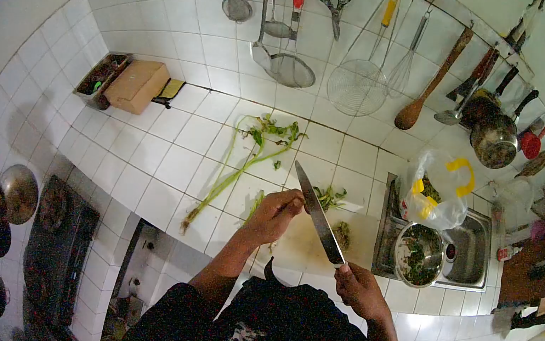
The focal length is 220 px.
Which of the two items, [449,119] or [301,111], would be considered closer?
[449,119]

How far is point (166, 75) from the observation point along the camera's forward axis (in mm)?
877

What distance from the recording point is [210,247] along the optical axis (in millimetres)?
651

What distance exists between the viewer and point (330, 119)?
0.805m

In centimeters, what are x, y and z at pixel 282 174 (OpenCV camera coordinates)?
(3.6, 1.2, 76.9)

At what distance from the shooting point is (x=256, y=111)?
85.4cm

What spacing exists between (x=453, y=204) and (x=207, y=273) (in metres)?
0.729

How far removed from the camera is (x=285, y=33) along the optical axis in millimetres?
521

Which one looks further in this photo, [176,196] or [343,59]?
[176,196]

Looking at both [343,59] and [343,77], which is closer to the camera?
[343,59]

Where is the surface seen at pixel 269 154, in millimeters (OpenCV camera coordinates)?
(-10, -56, 785)

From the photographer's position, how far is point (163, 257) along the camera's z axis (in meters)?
1.332

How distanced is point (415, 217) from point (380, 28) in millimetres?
525

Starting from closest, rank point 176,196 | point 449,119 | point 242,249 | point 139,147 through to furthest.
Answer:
1. point 242,249
2. point 449,119
3. point 176,196
4. point 139,147

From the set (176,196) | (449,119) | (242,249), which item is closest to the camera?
(242,249)

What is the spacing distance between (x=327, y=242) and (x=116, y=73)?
1126 millimetres

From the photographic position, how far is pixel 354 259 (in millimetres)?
637

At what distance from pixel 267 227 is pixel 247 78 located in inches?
24.57

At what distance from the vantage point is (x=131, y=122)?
0.835m

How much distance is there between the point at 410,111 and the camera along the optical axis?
22.51 inches

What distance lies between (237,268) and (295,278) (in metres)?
0.286

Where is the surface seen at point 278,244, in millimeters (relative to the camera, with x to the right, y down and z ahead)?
(18, 234, 663)

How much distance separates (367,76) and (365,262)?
23.18 inches
